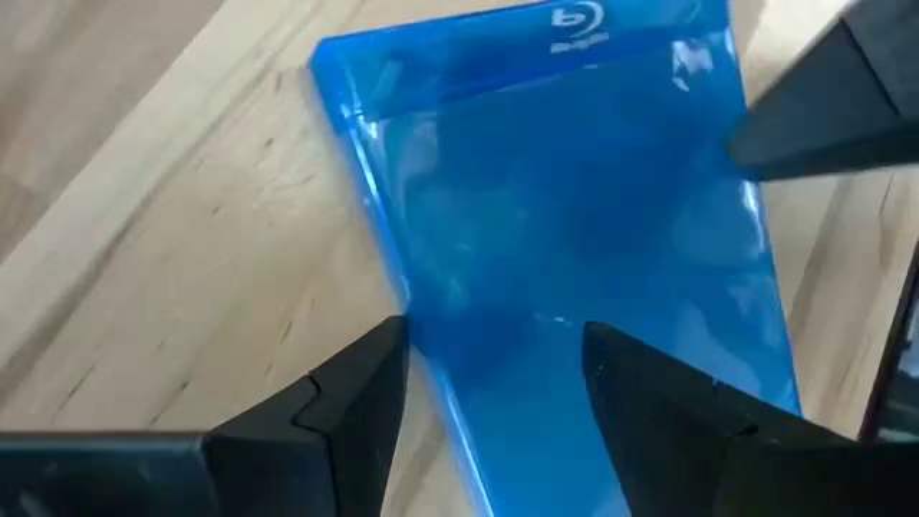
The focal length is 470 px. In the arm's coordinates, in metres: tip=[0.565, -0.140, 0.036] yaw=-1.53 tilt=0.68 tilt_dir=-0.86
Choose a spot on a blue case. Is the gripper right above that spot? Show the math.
Blue case: pixel (532, 119)
Where the gripper would land: (486, 340)
Offset right in the image ≈ 0.009 m
Offset up in the image ≈ 0.056 m
Image right, in the arm's axes = (cos(yaw), sin(yaw)) = (cos(-1.53), sin(-1.53)) = (0.041, -0.999)
Image up, in the arm's axes = (-sin(yaw), cos(yaw)) = (0.999, 0.041)
Move = offset right × image right + offset up × image up = 0.009 × (0.041, -0.999) + 0.056 × (0.999, 0.041) = (0.056, -0.007) m
New position = tip + move = (0.565, -0.140) + (0.056, -0.007) = (0.621, -0.147) m
Distance to move = √(0.056² + (-0.007)²) = 0.056 m
Lined up (within 0.02 m)? 0.056 ≥ 0.02, so no
